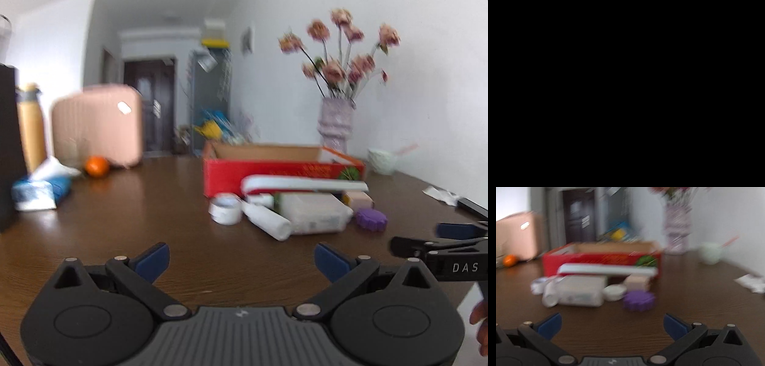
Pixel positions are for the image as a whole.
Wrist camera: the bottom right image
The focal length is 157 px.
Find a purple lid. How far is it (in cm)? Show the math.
Pixel: (639, 300)
Opposite edges: (622, 299), (654, 301)
Span in the image = √((654 - 622)² + (301 - 299)²) = 32 px
True span ≈ 5.7 cm
Depth = focal length × true span / span in the image = 157 × 5.7 / 32 = 28.0 cm
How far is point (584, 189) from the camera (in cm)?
437.1
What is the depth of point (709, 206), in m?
0.653
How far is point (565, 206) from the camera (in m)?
4.511
